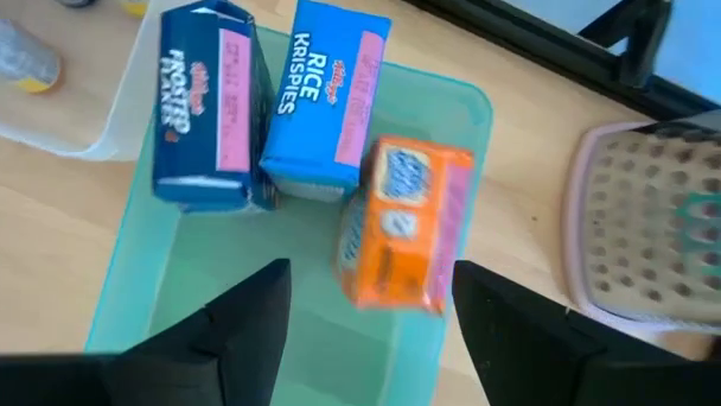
> From the wrist camera, does the grater at pixel <650, 226> show up left or right of the gripper?
Right.
> how much do we shift the wrist sideways to center the fingers on the green tray at pixel <319, 357>
0.025 metres left.
> What distance separates the green tray at pixel <319, 357> from the camera?
0.271 metres.
> Robot, how far forward along the tool axis is the grater at pixel <650, 226> from your fingertips?
0.124 metres.
